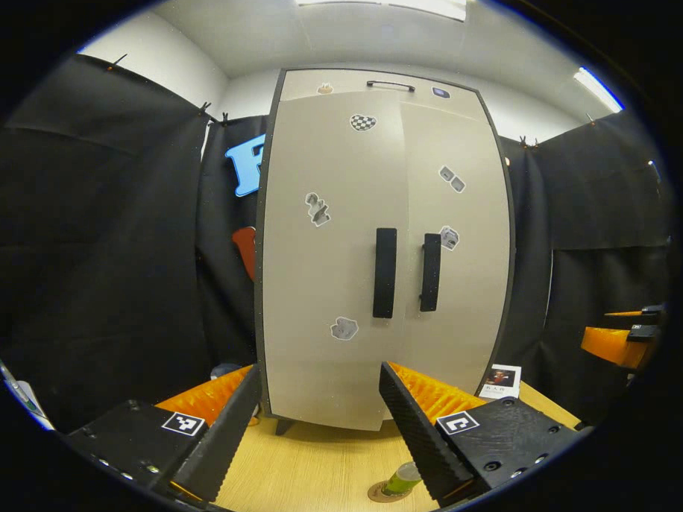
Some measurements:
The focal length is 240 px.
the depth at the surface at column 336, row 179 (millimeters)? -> I'd estimate 355 millimeters.
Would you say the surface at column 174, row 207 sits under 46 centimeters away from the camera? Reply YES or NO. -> NO
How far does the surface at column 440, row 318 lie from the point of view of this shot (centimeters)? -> It's 37.2 centimeters away.
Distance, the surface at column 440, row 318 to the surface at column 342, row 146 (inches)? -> About 14.3 inches apart.
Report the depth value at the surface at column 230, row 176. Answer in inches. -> About 36.8 inches from the camera.
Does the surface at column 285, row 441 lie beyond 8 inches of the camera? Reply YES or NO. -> YES
